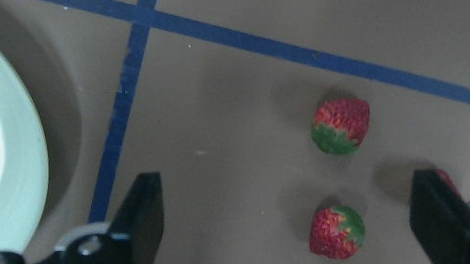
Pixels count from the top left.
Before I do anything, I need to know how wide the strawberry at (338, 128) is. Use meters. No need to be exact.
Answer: Approximately 0.03 m.
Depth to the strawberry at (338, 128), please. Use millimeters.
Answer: Approximately 241 mm.
